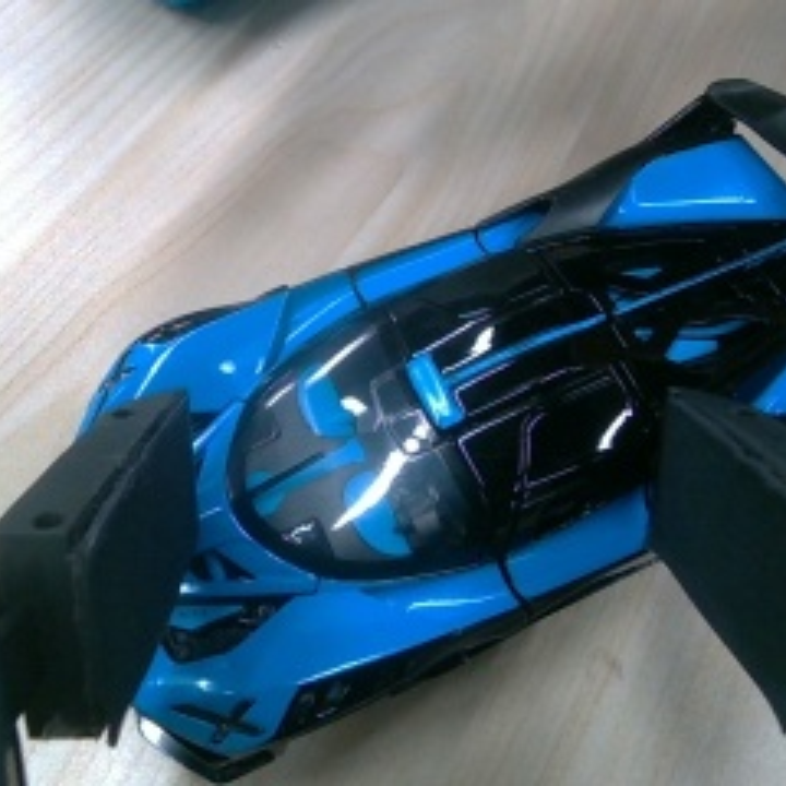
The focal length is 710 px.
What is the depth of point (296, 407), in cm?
10.9
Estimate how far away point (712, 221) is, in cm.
12.1
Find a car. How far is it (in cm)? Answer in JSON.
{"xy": [427, 391], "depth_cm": 10.4}
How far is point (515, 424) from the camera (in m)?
0.101
